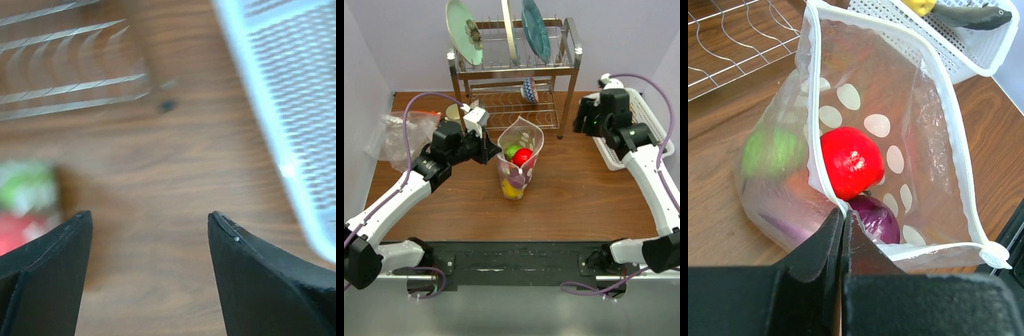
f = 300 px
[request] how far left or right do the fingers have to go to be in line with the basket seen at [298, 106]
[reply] Right by 19.4cm.
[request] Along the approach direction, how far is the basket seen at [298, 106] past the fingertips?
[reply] 24.3cm.
